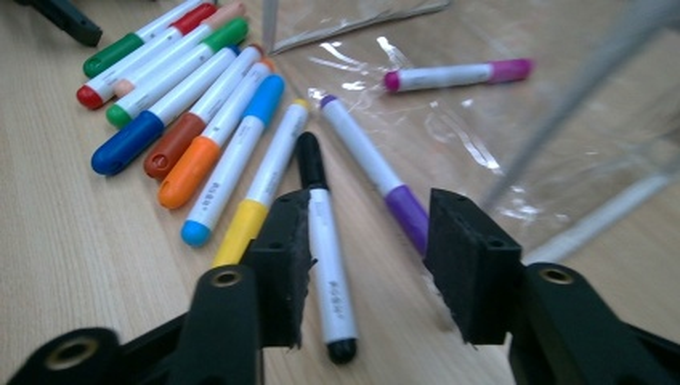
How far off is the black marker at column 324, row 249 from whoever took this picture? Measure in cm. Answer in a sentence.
The black marker at column 324, row 249 has a depth from the camera of 17.8 centimeters.

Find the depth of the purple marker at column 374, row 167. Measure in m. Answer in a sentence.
The estimated depth of the purple marker at column 374, row 167 from the camera is 0.210 meters.

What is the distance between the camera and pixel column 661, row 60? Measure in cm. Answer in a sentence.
In camera coordinates, pixel column 661, row 60 has a depth of 33.0 centimeters.

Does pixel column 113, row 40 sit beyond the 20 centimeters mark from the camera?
yes

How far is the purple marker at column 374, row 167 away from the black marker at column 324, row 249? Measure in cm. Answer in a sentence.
Going straight from the purple marker at column 374, row 167 to the black marker at column 324, row 249 covers 6.1 centimeters.

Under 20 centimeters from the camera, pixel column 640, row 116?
no

